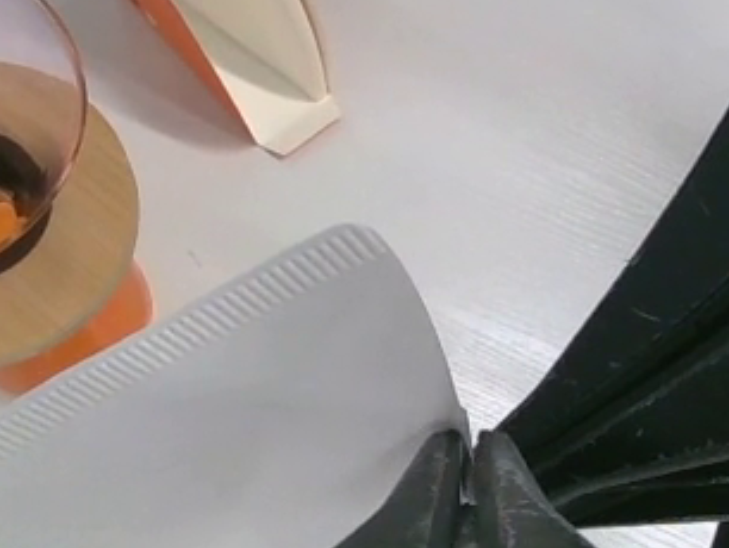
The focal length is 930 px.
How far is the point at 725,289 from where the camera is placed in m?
0.13

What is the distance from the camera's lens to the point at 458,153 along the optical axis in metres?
0.54

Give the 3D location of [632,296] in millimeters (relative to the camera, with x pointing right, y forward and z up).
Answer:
(41, 140, -3)

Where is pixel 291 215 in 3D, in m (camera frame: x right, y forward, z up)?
(-0.038, 0.517, 0.031)

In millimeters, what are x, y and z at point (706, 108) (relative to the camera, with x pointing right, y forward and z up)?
(210, 558, 102)

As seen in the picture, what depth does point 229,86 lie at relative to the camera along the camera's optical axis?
1.754 ft

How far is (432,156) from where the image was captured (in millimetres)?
534

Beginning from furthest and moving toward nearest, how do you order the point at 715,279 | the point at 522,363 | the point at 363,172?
the point at 363,172, the point at 522,363, the point at 715,279

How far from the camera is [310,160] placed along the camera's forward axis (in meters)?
0.53

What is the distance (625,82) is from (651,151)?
4.8cm

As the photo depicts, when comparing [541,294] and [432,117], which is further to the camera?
[432,117]

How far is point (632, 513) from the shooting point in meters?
0.17

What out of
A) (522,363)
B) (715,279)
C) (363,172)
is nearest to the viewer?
(715,279)

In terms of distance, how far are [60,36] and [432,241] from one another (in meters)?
0.25

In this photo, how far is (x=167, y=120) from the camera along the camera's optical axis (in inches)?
20.92

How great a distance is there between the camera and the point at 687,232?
0.13 meters

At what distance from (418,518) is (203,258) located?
0.41 metres

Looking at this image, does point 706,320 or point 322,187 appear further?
point 322,187

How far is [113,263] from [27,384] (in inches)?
5.49

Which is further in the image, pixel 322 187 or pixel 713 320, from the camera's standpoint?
pixel 322 187

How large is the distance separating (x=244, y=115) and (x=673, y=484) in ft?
1.23

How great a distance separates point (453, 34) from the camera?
0.56 m

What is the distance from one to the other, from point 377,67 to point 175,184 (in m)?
0.13
